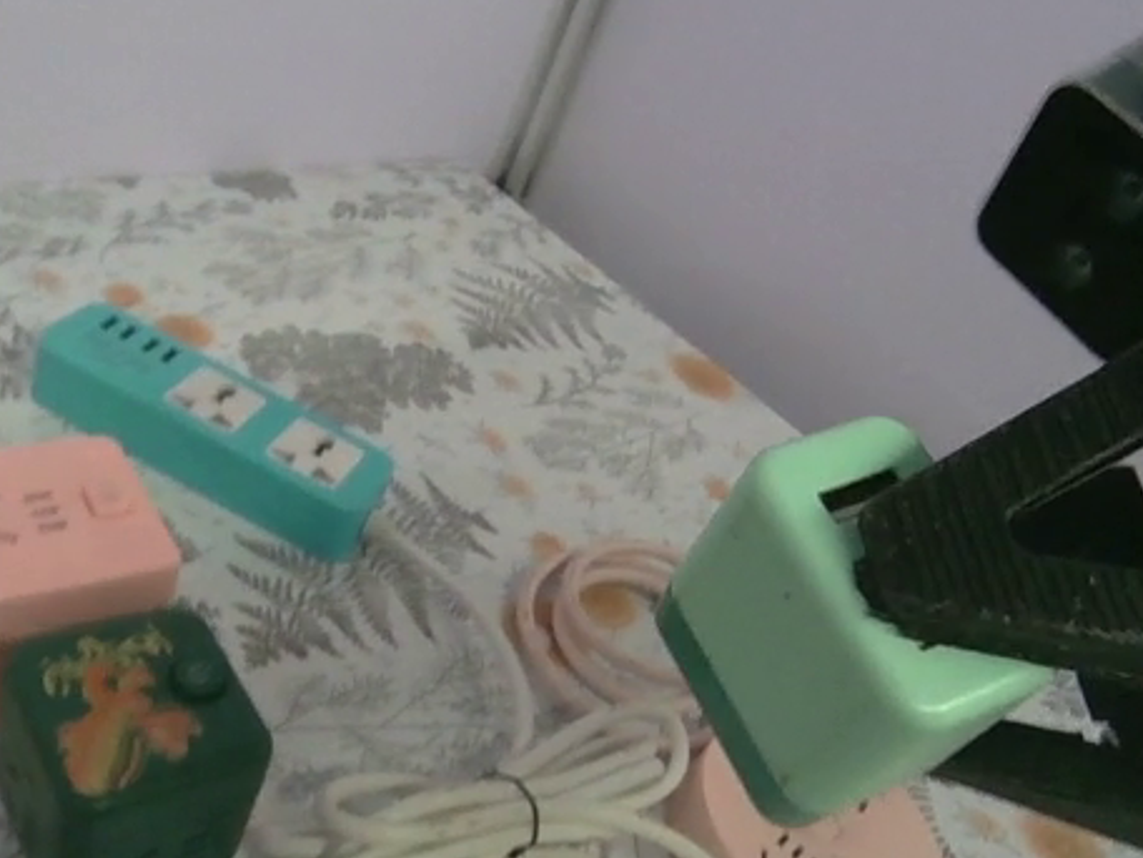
the teal power strip at (x=129, y=385) long side: 6 inches
width of the teal power strip at (x=129, y=385) in scene: 2 inches
more remote of the teal power strip at (x=129, y=385) and the dark green cube socket at (x=136, y=741): the teal power strip
